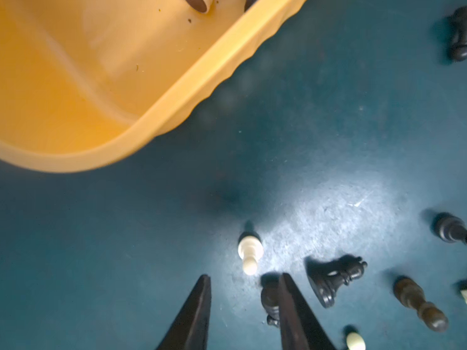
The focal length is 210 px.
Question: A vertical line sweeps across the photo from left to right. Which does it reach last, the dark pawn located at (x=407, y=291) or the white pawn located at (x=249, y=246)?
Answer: the dark pawn

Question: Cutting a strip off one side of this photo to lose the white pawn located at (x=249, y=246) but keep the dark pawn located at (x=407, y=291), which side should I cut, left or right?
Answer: left

